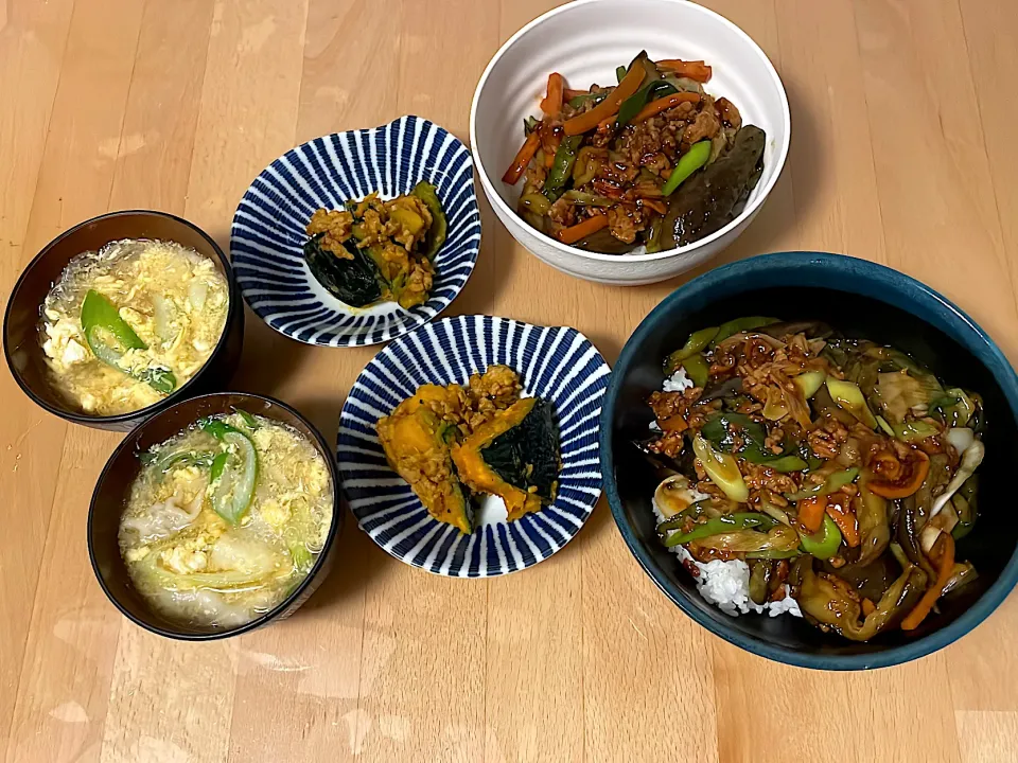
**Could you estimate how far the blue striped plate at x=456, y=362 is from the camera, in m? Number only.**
0.628

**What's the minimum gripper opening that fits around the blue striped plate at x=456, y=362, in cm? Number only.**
13.2

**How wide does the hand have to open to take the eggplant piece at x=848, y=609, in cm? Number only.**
2.4

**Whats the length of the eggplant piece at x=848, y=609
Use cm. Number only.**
5.3

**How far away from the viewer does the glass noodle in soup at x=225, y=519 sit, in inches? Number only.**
22.6

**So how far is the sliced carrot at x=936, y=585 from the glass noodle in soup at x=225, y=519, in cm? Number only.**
32.5

